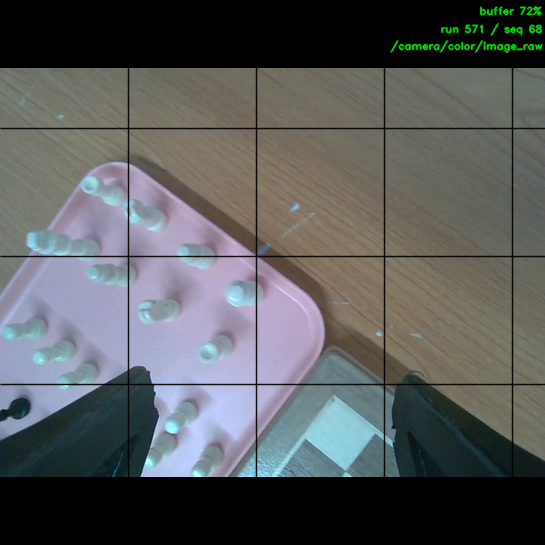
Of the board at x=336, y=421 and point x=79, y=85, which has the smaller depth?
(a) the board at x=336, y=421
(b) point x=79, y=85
a

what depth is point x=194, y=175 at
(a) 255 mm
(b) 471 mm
a

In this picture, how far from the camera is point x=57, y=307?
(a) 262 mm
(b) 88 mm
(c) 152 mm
a

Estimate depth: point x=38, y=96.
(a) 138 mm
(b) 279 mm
b

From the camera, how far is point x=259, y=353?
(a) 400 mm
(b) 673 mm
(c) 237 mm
c

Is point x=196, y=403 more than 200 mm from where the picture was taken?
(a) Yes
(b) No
a

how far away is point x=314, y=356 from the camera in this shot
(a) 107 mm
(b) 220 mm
b

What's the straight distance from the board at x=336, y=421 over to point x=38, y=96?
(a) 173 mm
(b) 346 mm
b

